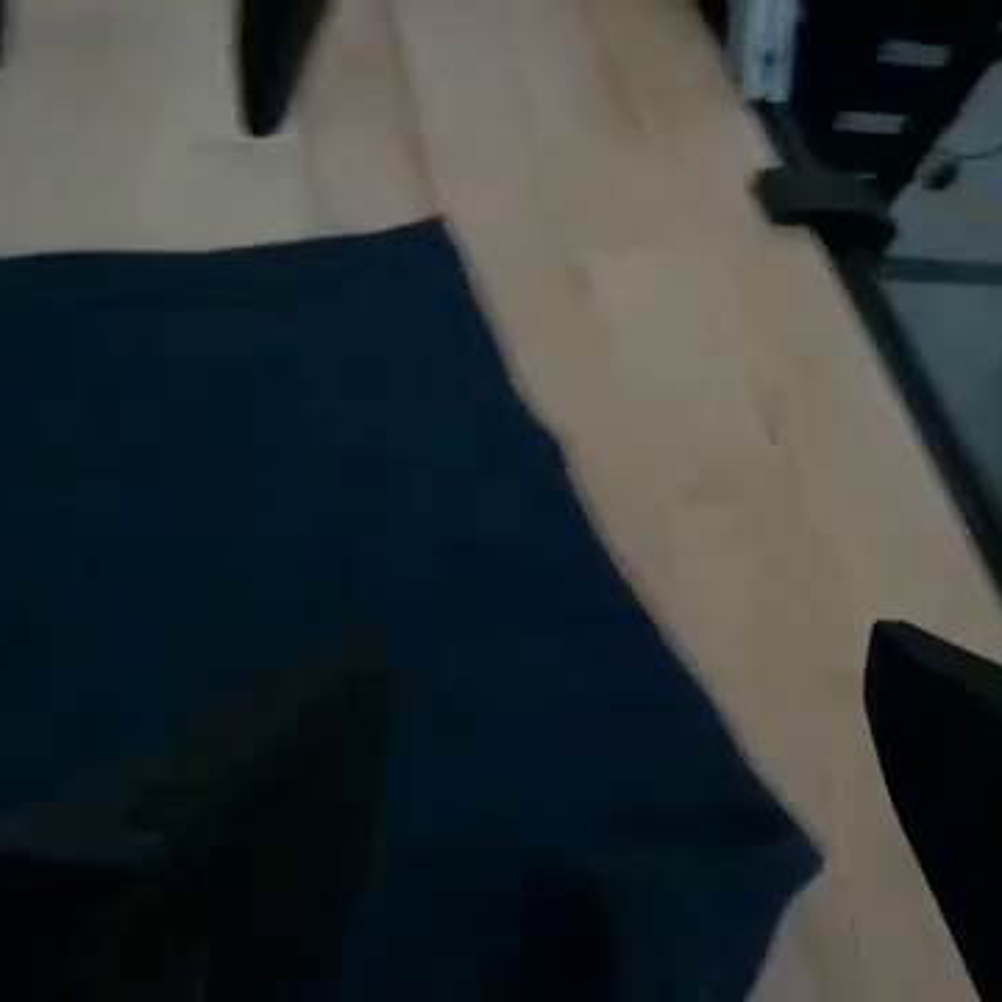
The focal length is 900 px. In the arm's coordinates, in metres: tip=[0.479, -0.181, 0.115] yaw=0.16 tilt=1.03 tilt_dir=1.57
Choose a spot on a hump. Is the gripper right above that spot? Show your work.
Hump: pixel (622, 833)
Where the gripper would land: (500, 899)
Offset right in the image ≈ 0.027 m
Offset up in the image ≈ 0.016 m
Image right, in the arm's axes = (cos(yaw), sin(yaw)) = (cos(0.16), sin(0.16)) = (0.987, 0.159)
Image up, in the arm's axes = (-sin(yaw), cos(yaw)) = (-0.159, 0.987)
Move = offset right × image right + offset up × image up = 0.027 × (0.987, 0.159) + 0.016 × (-0.159, 0.987) = (0.024, 0.020) m
Target = tip + move = (0.479, -0.181) + (0.024, 0.020) = (0.503, -0.161) m
Distance to move = √(0.024² + 0.020²) = 0.031 m
Lined up (within 0.02 m)? 0.031 ≥ 0.02, so no
